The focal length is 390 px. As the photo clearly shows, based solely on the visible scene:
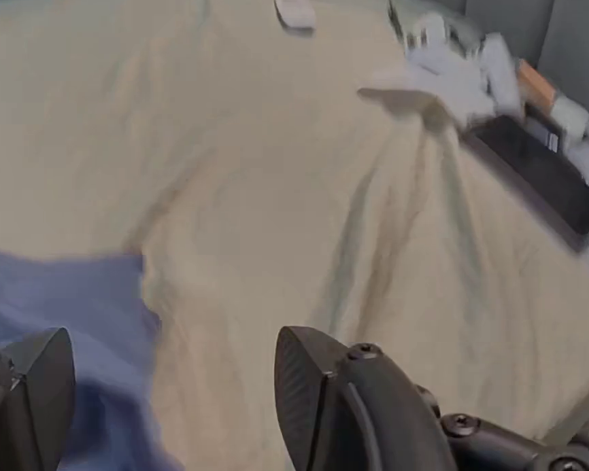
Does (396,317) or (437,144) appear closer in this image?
(396,317)

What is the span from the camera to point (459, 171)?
0.354 m

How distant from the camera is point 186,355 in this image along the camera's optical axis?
8.94 inches

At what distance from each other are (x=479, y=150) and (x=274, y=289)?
26.2 cm

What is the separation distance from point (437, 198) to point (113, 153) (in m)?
0.303

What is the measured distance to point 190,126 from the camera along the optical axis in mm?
369

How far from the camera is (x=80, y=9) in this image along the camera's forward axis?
618mm

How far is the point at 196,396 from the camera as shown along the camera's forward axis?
0.213m

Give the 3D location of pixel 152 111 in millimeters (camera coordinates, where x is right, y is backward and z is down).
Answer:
(-151, -382, -134)

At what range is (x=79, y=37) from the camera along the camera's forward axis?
51.7cm

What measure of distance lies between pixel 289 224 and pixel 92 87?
0.319 meters

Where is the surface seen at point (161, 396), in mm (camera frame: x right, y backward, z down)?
(-72, -209, 98)

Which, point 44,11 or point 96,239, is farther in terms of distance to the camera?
point 44,11

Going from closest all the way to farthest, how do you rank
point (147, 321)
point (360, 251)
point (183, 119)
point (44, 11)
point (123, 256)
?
point (147, 321), point (123, 256), point (360, 251), point (183, 119), point (44, 11)

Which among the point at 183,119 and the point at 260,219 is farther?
the point at 183,119

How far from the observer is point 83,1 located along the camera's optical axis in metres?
0.659

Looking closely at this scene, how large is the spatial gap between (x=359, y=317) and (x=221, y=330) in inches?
3.55

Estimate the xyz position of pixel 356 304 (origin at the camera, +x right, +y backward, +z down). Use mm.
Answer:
(43, -263, 47)

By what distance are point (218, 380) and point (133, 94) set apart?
1.125 feet

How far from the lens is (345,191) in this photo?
32.9cm

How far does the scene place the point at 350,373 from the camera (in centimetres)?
8.8

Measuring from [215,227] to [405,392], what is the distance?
232 millimetres

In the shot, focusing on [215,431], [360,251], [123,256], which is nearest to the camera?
[215,431]
